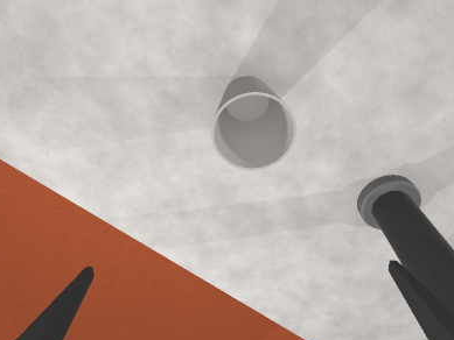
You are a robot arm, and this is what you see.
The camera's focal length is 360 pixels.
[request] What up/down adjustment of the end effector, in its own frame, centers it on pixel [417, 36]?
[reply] 7.1 centimeters up.
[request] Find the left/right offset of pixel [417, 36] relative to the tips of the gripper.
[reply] 22.2 centimeters to the right.
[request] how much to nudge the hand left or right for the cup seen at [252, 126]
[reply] 2.4 centimeters to the right.
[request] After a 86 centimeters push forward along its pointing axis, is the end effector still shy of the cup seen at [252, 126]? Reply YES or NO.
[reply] NO.
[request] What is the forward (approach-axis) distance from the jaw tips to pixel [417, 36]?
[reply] Around 35.9 centimeters.
